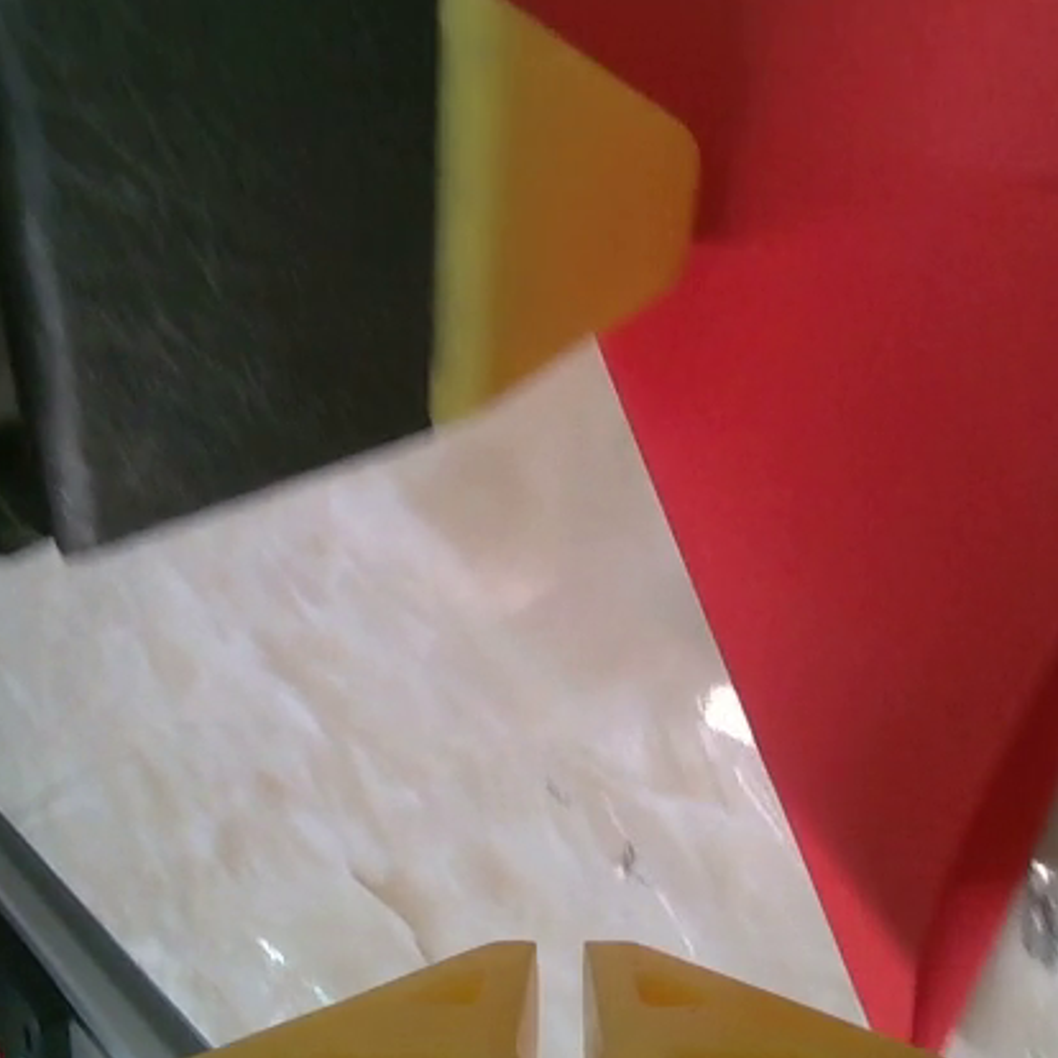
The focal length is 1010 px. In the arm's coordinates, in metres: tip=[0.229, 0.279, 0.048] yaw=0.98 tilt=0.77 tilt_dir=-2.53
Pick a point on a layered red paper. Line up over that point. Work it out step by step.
Layered red paper: pixel (911, 394)
Going straight down, the gripper lands at: (786, 848)
Error right in the image ≈ 0.013 m
Error up in the image ≈ 0.054 m
Image right, in the arm's axes = (cos(yaw), sin(yaw)) = (cos(0.98), sin(0.98)) = (0.557, 0.830)
Image up, in the arm's axes = (-sin(yaw), cos(yaw)) = (-0.830, 0.557)
Move = error right × image right + error up × image up = 0.013 × (0.557, 0.830) + 0.054 × (-0.830, 0.557) = (-0.038, 0.041) m
New position = tip + move = (0.229, 0.279) + (-0.038, 0.041) = (0.191, 0.320) m
Distance to move = √((-0.038)² + 0.041²) = 0.056 m
Lined up to begin with (within 0.02 m)? 0.056 ≥ 0.02, so no
